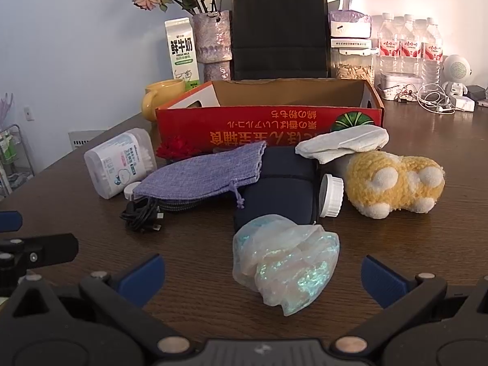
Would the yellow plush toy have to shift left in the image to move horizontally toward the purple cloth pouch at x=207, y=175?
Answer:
yes
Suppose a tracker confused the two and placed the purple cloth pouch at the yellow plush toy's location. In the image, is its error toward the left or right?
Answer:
right
